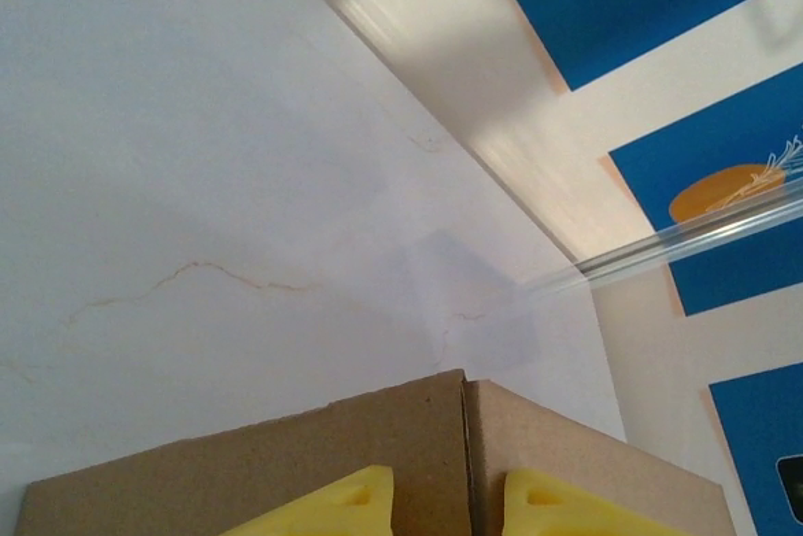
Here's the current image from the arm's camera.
The approach-axis offset between the TCP and the box at (99, 531) is 2.8 cm.
Relative to my fingers, the box at (99, 531) is on my left.
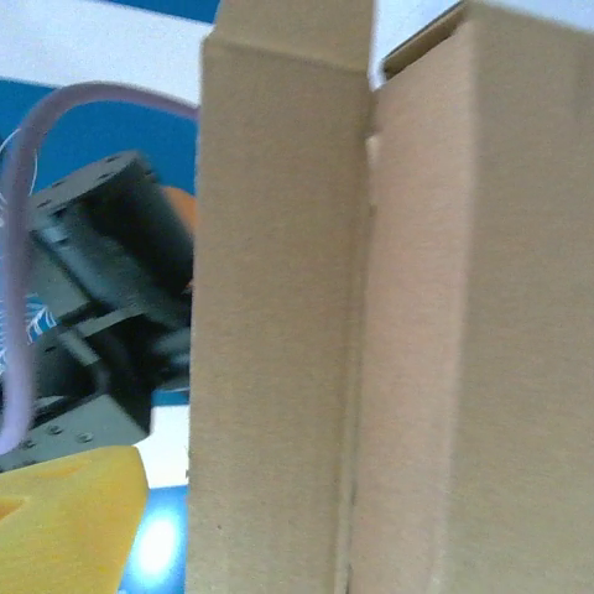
The approach-axis offset between the TCP and the cardboard at (564, 314) is 4.2 cm.
Relative to my fingers, the cardboard at (564, 314) is on my right.
